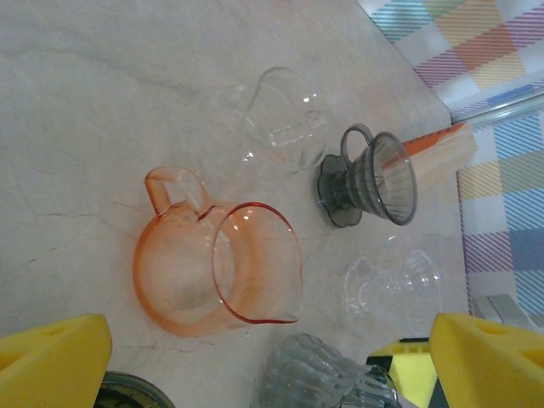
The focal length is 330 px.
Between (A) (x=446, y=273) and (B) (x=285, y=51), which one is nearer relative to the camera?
(B) (x=285, y=51)

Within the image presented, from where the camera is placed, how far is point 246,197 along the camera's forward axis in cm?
32.4

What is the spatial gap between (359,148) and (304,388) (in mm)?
337

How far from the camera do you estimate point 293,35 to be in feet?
1.40

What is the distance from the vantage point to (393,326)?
1.544 feet

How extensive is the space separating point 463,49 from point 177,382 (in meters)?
0.76

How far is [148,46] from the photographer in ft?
0.92

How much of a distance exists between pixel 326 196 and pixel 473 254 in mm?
571

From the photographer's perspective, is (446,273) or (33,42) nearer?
(33,42)

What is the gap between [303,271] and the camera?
0.36 meters

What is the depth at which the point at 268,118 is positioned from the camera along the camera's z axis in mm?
366

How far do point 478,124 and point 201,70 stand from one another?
2.575ft

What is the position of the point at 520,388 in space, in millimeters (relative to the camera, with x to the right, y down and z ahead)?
(47, 34, 62)

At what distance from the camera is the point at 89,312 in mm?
215

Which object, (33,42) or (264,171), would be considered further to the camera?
(264,171)

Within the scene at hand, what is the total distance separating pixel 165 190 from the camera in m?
0.23

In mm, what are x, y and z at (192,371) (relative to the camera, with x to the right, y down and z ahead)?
(-57, 128, 255)

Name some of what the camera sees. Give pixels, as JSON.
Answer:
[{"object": "orange jug", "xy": [217, 266]}]
